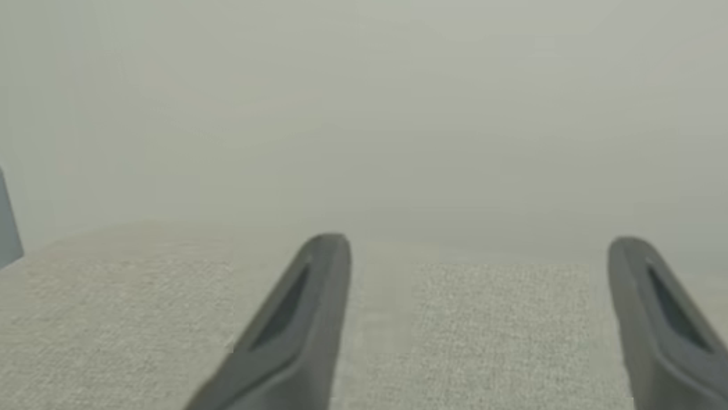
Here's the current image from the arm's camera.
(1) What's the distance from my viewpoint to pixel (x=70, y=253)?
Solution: 47.6 cm, roughly.
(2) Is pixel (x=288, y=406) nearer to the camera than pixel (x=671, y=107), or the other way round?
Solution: Looks like pixel (x=288, y=406).
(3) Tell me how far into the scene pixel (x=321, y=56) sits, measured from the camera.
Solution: It's 70.2 cm away.
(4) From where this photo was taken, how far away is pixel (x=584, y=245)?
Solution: It's roughly 69.2 cm from the lens.
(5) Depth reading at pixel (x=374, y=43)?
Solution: Depth: 68.0 cm.
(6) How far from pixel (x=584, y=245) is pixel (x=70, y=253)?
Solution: The distance is about 46.8 cm.
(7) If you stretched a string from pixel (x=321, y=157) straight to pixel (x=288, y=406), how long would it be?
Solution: Roughly 67.2 cm.
